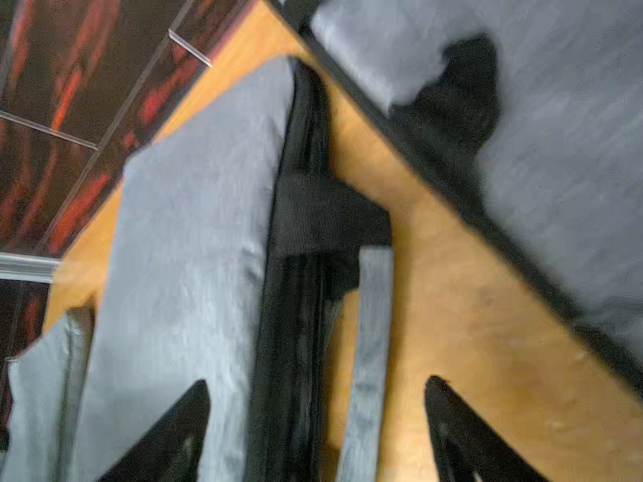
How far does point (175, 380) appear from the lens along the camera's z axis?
0.173 metres

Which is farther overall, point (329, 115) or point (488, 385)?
point (329, 115)

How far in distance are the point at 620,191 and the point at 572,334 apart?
4.8 centimetres

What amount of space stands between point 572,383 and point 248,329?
134 mm

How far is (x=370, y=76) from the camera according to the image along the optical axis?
132mm

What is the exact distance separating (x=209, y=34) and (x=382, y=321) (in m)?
0.384

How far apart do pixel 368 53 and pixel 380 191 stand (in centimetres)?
6.5

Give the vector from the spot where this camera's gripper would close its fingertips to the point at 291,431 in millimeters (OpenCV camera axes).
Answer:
(-10, 39, 39)

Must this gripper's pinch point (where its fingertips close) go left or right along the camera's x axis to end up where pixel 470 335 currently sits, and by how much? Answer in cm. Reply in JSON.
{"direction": "right", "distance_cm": 6.8}

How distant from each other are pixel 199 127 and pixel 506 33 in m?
0.212

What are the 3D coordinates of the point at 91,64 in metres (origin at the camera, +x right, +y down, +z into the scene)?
(-0.292, -0.208, 0.323)

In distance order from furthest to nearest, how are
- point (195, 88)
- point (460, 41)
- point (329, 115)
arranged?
point (195, 88) > point (329, 115) > point (460, 41)

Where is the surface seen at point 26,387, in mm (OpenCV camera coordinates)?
(-469, 216, 400)

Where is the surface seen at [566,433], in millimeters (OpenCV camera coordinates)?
(84, 62, 98)

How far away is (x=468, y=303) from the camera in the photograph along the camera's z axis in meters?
0.121

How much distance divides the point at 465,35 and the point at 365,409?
158mm

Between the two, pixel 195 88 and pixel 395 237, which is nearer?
pixel 395 237

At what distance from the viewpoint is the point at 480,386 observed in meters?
0.114

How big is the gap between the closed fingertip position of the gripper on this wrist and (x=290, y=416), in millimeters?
51

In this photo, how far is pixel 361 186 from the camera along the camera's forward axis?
16.3cm

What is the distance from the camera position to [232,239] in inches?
6.46

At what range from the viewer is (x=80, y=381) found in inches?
13.11

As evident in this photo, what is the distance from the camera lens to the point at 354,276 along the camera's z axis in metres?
0.147

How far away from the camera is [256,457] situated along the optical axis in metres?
0.126

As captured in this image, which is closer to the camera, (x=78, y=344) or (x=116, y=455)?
(x=116, y=455)

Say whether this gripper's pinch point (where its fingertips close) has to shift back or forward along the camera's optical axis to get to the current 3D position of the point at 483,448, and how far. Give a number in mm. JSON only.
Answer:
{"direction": "back", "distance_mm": 28}

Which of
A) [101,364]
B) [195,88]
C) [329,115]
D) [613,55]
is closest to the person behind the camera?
[613,55]
